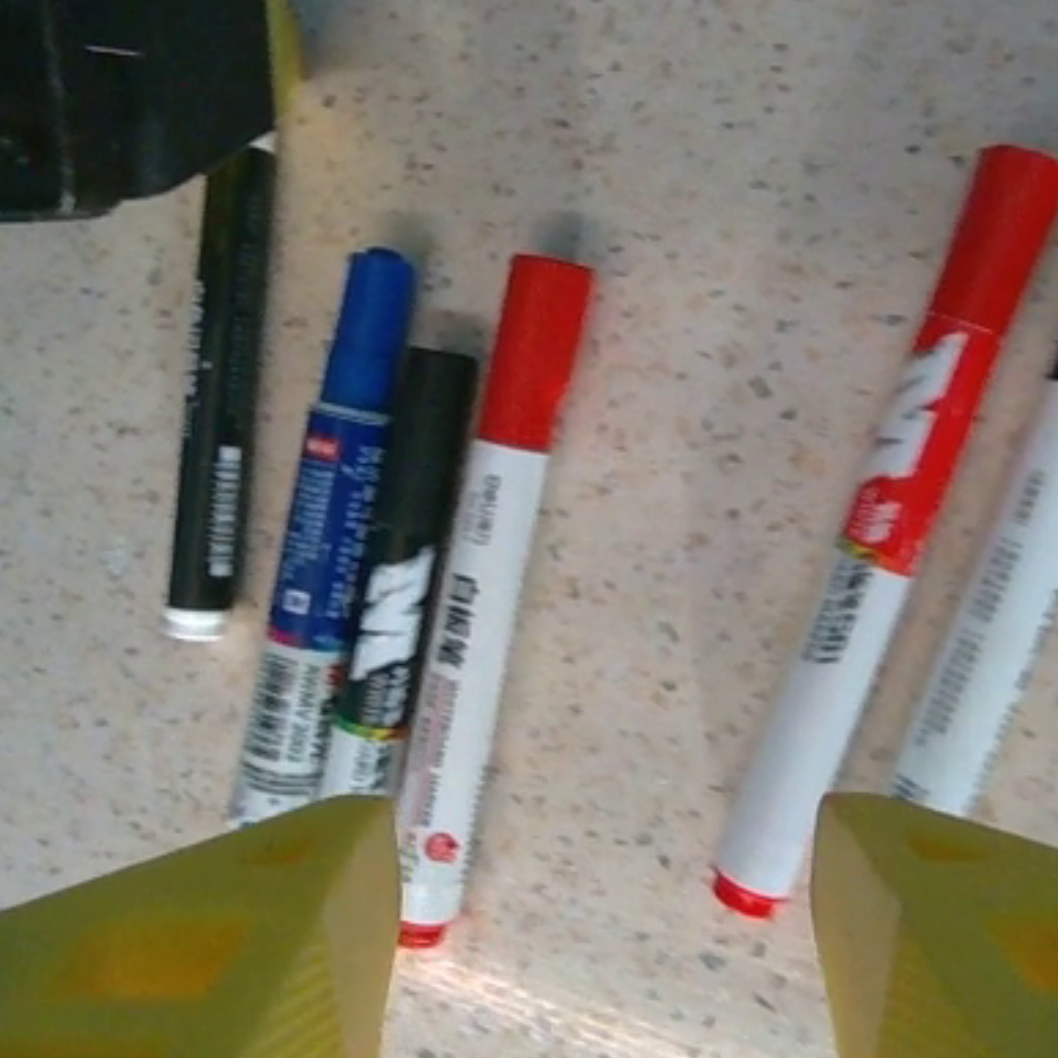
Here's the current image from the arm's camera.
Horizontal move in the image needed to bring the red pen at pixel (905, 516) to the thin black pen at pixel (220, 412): left.
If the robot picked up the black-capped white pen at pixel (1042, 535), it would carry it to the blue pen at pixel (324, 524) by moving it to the left in the frame.
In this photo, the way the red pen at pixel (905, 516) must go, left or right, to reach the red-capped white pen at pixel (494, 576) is left.
